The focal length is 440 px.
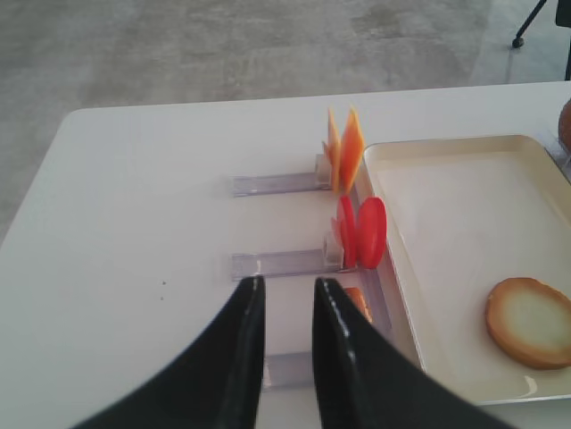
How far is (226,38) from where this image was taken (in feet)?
8.75

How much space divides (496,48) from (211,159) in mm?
2299

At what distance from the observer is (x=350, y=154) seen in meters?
0.54

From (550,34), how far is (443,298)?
2.62 meters

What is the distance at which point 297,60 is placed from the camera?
2.45 meters

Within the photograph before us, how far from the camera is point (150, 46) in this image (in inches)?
104.12

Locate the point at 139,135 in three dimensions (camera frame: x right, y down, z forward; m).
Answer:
(-0.235, -0.095, 0.700)

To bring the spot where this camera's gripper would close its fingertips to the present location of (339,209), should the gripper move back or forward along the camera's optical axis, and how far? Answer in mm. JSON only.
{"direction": "forward", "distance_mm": 370}

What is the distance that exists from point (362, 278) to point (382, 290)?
2.7cm

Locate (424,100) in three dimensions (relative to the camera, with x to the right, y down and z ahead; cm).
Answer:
(23.0, -15.8, 73.4)

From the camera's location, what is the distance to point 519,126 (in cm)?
67.3

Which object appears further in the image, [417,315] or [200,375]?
[417,315]

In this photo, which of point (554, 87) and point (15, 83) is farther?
point (15, 83)

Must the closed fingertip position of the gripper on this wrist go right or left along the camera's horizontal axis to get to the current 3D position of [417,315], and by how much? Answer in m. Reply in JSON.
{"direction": "right", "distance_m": 0.138}

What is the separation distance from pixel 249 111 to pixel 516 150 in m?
0.41

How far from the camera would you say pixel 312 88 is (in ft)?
7.39

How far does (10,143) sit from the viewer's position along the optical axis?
2.06 m

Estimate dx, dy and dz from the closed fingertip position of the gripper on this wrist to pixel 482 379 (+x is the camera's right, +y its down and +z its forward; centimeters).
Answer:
(18.5, 14.7, 29.9)

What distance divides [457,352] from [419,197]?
214mm

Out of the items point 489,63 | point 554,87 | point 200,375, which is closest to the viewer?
point 200,375

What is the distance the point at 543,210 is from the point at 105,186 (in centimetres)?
58.5

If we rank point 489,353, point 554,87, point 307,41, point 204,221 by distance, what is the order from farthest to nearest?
1. point 307,41
2. point 554,87
3. point 204,221
4. point 489,353

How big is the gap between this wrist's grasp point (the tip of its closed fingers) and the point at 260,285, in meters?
0.01

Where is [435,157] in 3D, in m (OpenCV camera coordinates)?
(0.216, -0.054, 0.636)

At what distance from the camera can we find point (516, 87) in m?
0.74

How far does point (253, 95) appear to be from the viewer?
7.354 feet
